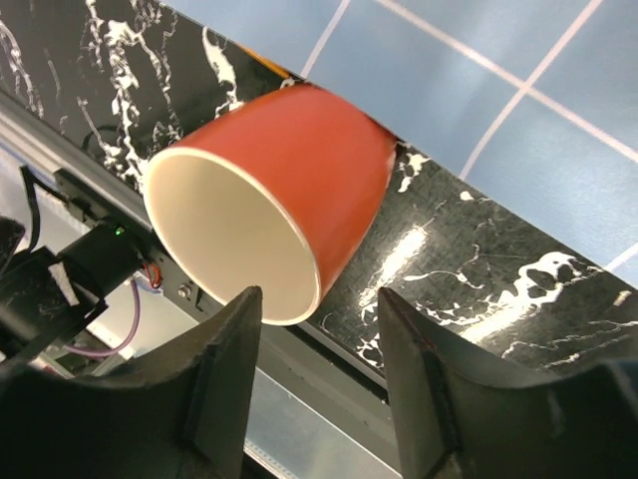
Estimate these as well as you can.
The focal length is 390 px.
### Let's figure out how wide the cup is. Report lengths in m.
Around 0.07 metres

### Estimate the distance between the camera and the cup. Report lengths in m.
Around 0.12 metres

